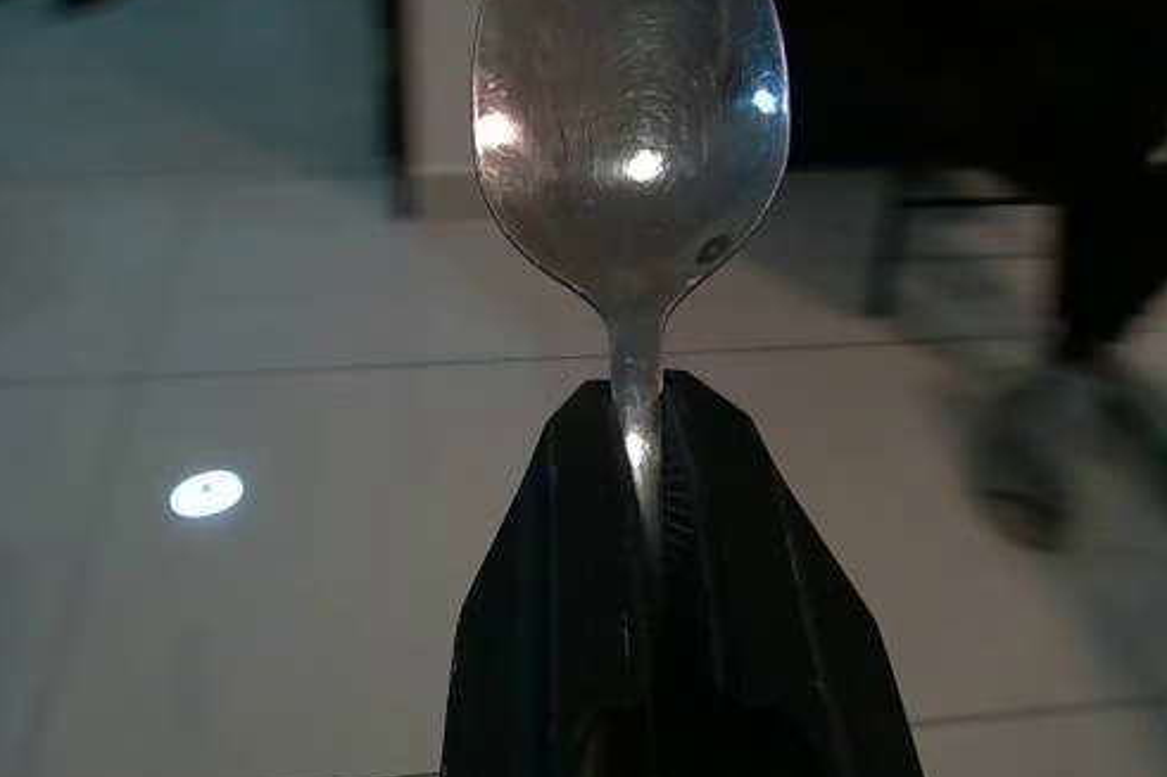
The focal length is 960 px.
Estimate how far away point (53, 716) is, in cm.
85.6
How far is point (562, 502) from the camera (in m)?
0.079
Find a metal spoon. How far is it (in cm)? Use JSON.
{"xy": [631, 58], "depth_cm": 11.6}
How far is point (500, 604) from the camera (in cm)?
7.2
